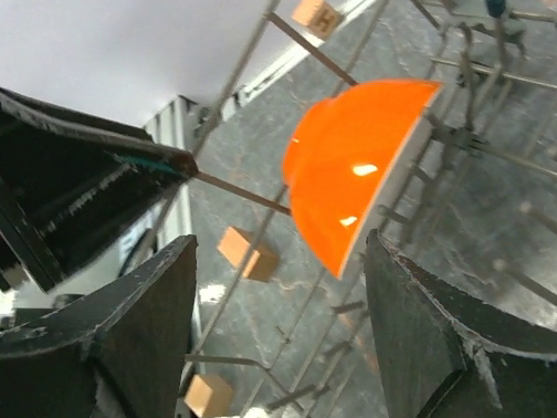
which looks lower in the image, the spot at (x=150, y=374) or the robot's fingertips In the image, the spot at (x=150, y=374) appears lower than the robot's fingertips.
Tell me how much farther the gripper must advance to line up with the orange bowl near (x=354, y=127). The approach-axis offset between the TCP and the orange bowl near (x=354, y=127) is 86 millimetres.
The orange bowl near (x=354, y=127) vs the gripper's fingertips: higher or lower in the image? In the image, the orange bowl near (x=354, y=127) appears higher than the gripper's fingertips.
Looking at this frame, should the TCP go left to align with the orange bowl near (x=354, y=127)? no
